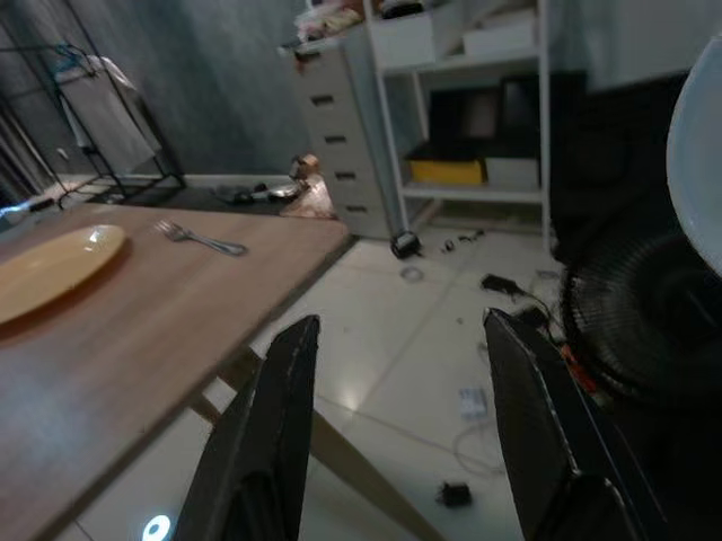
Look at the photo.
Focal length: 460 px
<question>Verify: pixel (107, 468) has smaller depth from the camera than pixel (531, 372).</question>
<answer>nope</answer>
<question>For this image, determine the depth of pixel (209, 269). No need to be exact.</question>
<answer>Pixel (209, 269) is at a depth of 53 cm.</answer>
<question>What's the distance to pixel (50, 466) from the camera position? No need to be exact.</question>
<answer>The photo places pixel (50, 466) at a depth of 35 cm.</answer>
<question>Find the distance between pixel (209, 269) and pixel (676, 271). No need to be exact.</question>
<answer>As the crow flies, pixel (209, 269) to pixel (676, 271) is 58 cm.</answer>
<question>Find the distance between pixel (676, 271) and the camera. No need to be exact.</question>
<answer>The camera sees pixel (676, 271) at a depth of 59 cm.</answer>
